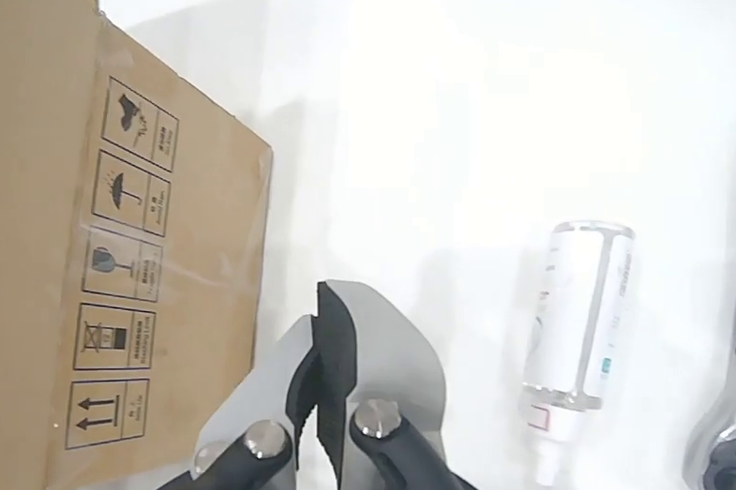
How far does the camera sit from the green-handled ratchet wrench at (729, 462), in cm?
20.3

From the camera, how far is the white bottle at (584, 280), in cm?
22.7

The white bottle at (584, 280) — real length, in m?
0.147

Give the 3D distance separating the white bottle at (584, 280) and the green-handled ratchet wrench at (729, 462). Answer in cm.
10.6

